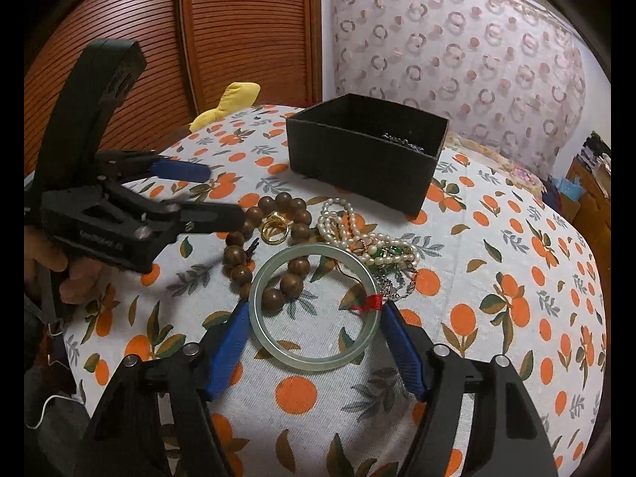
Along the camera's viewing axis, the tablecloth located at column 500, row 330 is 10.7 centimeters out.
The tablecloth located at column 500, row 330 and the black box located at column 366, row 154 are 16.1 centimeters apart.
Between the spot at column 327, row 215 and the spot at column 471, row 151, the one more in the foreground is the spot at column 327, row 215.
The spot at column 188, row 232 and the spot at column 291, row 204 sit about 8.4 centimeters from each other.
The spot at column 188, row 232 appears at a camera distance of 10.7 centimeters.
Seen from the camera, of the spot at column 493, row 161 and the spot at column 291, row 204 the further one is the spot at column 493, row 161.
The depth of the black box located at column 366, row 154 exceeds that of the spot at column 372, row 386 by 5.8 centimeters.
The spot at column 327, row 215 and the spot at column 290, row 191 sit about 5.0 centimeters from each other.
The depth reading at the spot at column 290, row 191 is 19.6 centimeters.
